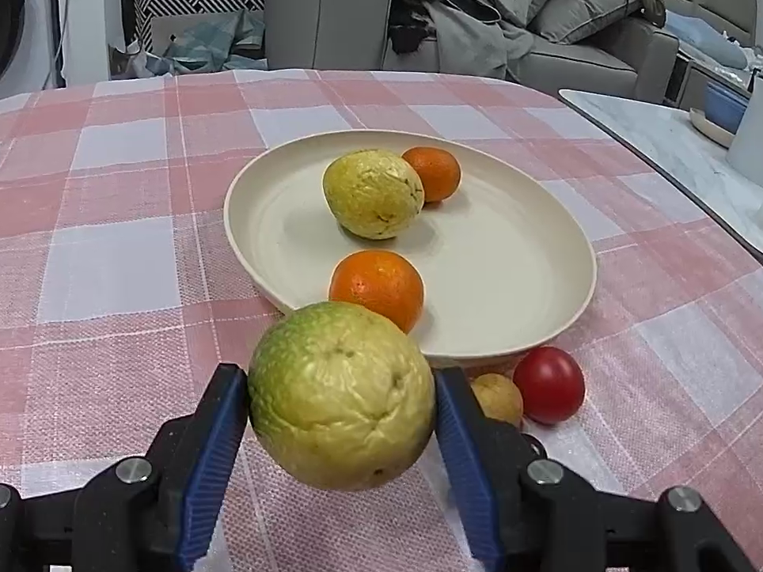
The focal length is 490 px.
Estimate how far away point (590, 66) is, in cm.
132.6
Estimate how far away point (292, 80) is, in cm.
47.3
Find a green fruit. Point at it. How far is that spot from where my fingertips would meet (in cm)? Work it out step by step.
Where the fingertips would meet: at (339, 376), depth ≈ 13.1 cm
Green fruit: at (339, 396), depth ≈ 9.9 cm
Ahead = object depth − fingertip depth = 9.9 − 13.1 = -3.2 cm
Right of the fingertips ≈ 0.0 cm
Down from the fingertips ≈ -0.4 cm
Total distance = √(ahead² + right² + down²) = √((-3.2)² + 0.0² + (-0.4)²) = 3.2 cm
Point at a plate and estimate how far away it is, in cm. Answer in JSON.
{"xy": [511, 262], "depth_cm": 26.4}
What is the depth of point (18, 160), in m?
0.31
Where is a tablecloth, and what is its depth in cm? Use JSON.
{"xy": [35, 262], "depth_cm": 22.6}
